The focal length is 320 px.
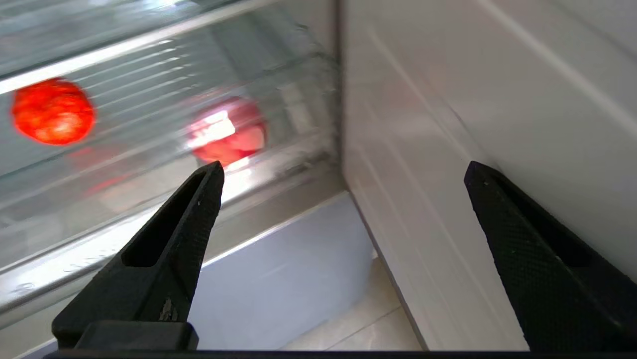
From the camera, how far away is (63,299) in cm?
38.3

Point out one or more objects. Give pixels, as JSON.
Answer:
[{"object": "drawer", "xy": [110, 204]}, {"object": "fridge door", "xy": [447, 125]}]

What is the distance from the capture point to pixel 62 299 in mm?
382

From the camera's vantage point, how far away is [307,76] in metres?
0.340
